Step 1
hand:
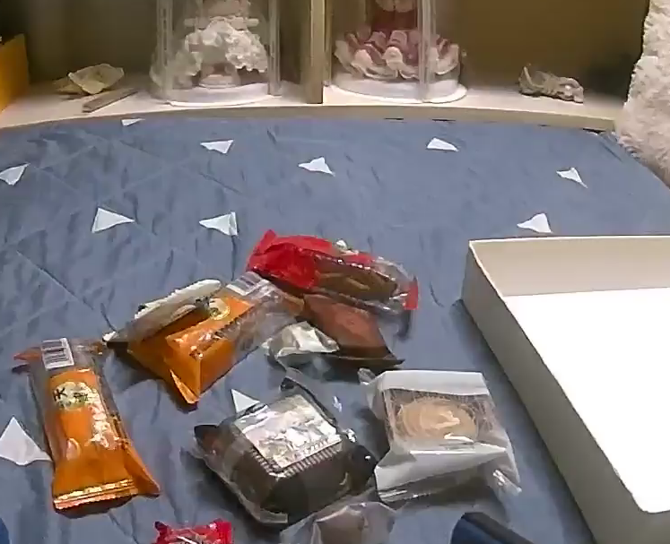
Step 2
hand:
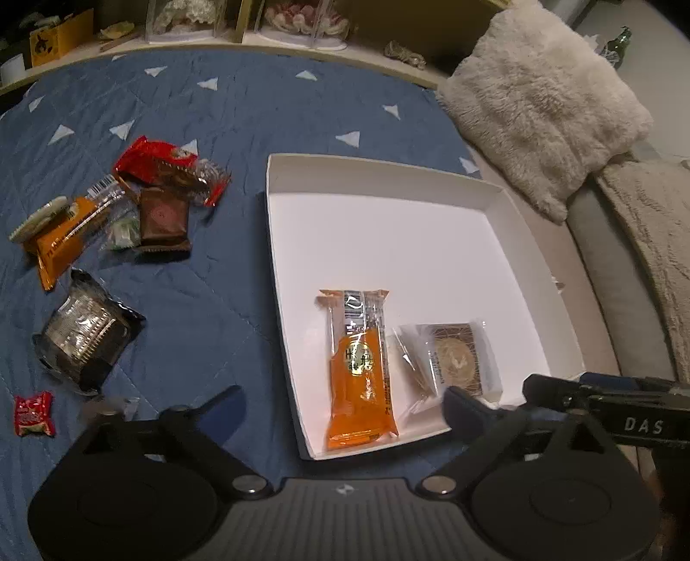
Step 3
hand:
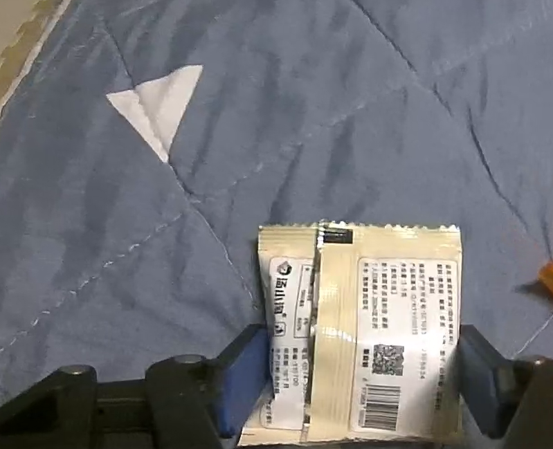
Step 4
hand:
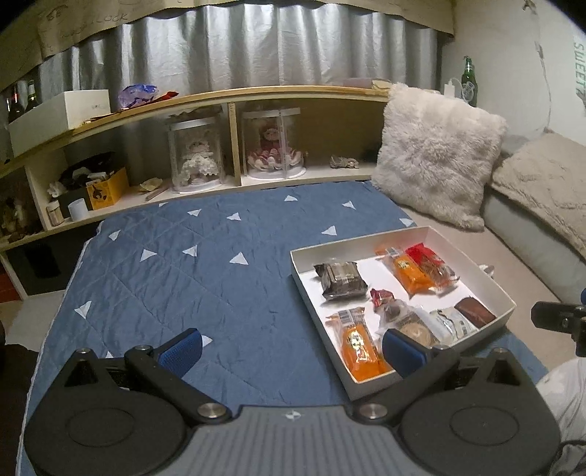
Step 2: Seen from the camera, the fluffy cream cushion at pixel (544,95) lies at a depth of 14.4 inches.
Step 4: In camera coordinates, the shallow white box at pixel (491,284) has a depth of 15.3 inches.
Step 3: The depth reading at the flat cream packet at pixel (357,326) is 5.2 inches.
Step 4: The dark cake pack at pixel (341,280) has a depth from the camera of 16.8 inches.
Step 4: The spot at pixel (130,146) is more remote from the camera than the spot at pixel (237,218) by 8.1 inches.
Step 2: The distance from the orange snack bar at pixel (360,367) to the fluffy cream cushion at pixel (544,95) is 21.1 inches.
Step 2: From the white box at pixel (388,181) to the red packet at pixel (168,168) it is 9.4 inches.
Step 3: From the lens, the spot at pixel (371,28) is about 8.0 inches away.
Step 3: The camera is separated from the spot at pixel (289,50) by 7.8 inches.
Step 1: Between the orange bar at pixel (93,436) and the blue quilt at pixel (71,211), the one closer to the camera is the orange bar.
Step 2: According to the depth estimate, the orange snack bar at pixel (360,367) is 9.1 inches from the camera.
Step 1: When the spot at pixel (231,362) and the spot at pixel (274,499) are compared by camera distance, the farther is the spot at pixel (231,362).
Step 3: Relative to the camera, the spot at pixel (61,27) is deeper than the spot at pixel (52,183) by 1.6 inches.
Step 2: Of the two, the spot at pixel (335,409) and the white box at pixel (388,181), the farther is the white box at pixel (388,181).
